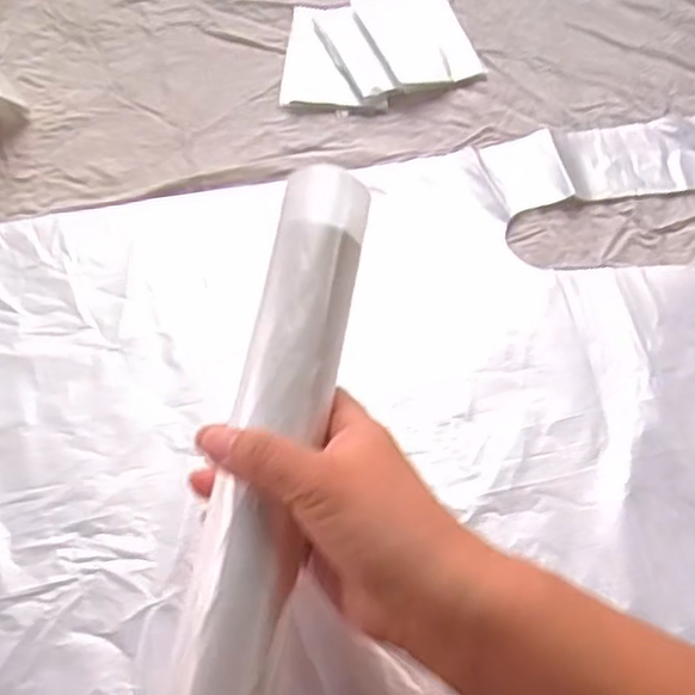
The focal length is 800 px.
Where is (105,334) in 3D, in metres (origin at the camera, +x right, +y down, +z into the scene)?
(-0.128, -0.007, 0.424)

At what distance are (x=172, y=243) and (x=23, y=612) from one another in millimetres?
208

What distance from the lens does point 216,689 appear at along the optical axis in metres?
0.282

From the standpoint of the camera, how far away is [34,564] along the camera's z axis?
0.364m

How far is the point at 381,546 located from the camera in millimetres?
274

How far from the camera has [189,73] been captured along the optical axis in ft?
1.743

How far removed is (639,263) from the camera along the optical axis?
17.86 inches

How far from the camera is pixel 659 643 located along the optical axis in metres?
0.267

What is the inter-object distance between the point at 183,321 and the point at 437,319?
0.449ft

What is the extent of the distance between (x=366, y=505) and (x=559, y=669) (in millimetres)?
84

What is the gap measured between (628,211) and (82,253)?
317mm

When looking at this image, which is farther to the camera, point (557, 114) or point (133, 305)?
point (557, 114)

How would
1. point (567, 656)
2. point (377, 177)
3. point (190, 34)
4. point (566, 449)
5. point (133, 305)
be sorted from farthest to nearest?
point (190, 34) > point (377, 177) > point (133, 305) > point (566, 449) > point (567, 656)

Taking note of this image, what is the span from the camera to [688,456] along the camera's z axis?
38.9 cm

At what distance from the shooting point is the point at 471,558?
27.5 cm

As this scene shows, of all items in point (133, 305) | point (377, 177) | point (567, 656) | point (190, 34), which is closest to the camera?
point (567, 656)

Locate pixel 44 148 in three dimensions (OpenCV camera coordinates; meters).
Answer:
(-0.186, -0.122, 0.495)

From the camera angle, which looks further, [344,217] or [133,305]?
[133,305]

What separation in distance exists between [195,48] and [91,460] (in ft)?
0.987

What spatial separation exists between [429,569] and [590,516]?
138 mm

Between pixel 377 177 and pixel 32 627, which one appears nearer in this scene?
pixel 32 627

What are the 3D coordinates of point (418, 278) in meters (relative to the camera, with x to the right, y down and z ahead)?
(0.040, -0.039, 0.450)

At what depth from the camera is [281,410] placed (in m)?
0.320
